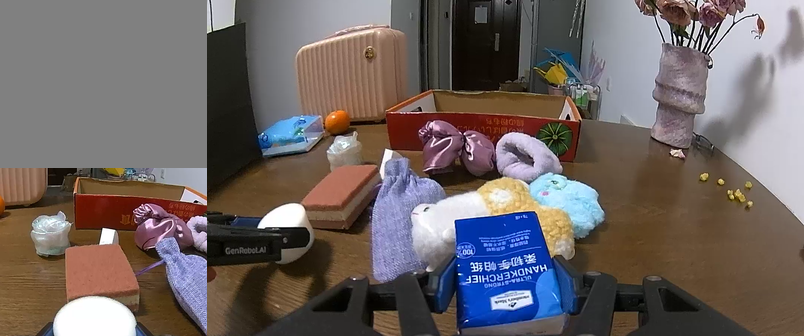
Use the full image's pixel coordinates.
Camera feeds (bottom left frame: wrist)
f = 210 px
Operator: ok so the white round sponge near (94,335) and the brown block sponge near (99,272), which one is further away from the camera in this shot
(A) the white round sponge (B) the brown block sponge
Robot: B
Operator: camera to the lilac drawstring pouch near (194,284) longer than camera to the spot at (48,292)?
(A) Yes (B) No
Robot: B
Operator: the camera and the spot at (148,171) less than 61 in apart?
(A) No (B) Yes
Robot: A
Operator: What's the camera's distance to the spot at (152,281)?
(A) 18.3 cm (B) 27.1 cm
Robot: B
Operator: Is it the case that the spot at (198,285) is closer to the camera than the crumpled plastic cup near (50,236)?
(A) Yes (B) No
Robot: A
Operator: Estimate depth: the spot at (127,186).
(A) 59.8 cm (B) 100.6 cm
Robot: A
